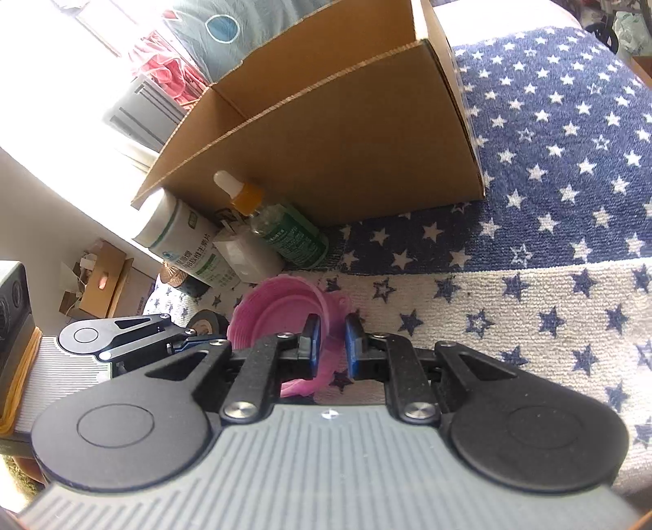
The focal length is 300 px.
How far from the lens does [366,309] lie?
0.209 metres

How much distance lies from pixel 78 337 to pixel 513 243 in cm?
30.3

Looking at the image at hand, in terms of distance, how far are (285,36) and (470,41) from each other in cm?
24.6

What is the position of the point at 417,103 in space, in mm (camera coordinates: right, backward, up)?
(46, -145, 78)

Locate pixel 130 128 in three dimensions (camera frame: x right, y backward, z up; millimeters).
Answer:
(-975, -1178, 597)

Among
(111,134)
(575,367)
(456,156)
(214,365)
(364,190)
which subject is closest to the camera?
(214,365)

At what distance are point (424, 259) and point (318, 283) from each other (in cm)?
8.8

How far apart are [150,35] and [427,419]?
8.686 ft

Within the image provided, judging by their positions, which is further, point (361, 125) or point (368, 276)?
point (368, 276)

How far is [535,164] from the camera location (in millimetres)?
188

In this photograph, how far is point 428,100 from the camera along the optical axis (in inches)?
5.54

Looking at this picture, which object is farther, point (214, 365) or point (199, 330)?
point (199, 330)

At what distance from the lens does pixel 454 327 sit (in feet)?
0.551

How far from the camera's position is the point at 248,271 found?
27.7cm

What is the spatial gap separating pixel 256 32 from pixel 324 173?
6.610 ft

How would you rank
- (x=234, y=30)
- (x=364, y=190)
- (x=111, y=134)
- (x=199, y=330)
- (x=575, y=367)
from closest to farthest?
(x=575, y=367)
(x=364, y=190)
(x=199, y=330)
(x=111, y=134)
(x=234, y=30)

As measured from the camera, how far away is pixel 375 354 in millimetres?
94

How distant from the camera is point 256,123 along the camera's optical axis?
0.175m

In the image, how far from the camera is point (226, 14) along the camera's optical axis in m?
1.474

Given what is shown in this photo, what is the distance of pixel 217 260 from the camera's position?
0.944ft

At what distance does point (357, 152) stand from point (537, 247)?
131 mm

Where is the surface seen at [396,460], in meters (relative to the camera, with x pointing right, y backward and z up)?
(0.012, -0.044, -0.037)

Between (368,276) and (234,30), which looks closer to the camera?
(368,276)
